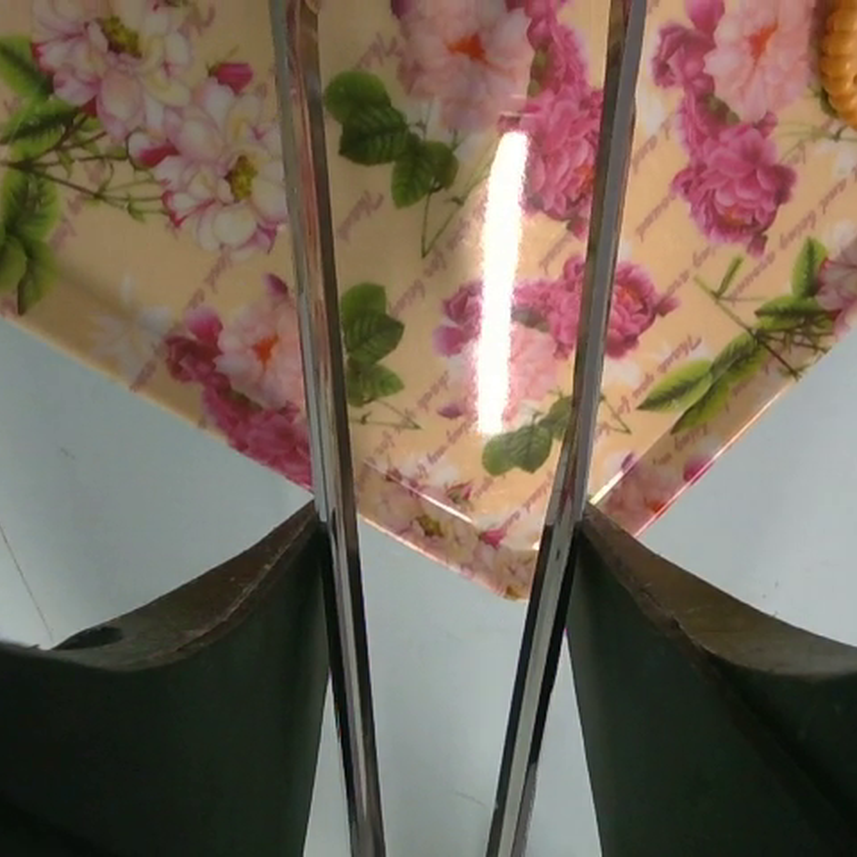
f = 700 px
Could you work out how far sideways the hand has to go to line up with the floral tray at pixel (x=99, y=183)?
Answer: Left 8.5 centimetres.
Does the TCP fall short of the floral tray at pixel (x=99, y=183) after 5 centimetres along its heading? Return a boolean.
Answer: True
